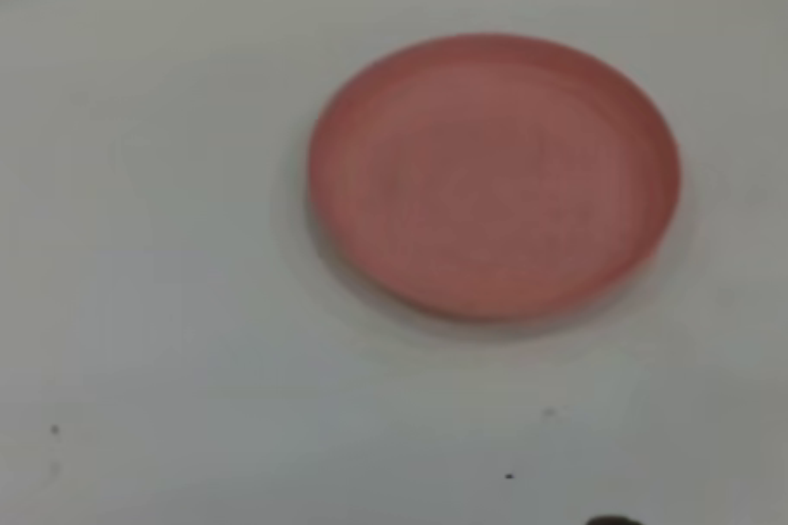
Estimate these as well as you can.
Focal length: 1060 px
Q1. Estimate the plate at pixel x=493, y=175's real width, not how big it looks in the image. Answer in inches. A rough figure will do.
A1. 8 inches, roughly.

